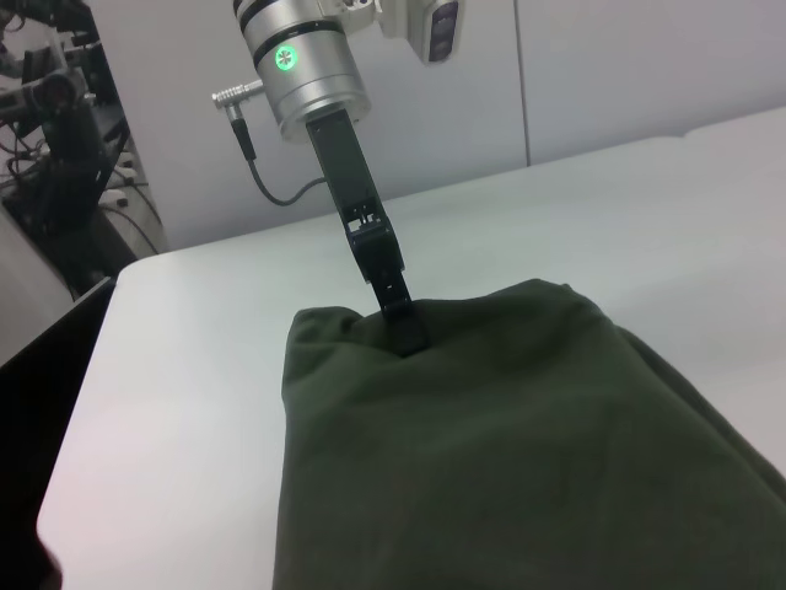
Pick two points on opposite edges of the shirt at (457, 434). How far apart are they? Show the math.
Real size ≈ 22.5 cm
Edge pixels: (286, 434), (739, 434)
Size in pixels = 739 - 286 = 453 px
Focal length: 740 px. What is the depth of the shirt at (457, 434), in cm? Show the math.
Distance = focal length · real size / size in pixels = 740 · 22.5 / 453 = 36.8 cm
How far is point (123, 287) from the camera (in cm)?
67.6
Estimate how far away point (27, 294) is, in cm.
155.1
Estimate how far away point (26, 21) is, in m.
1.325
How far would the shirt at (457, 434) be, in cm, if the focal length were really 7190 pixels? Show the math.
Distance = focal length · real size / size in pixels = 7190 · 22.5 / 453 = 357.1 cm
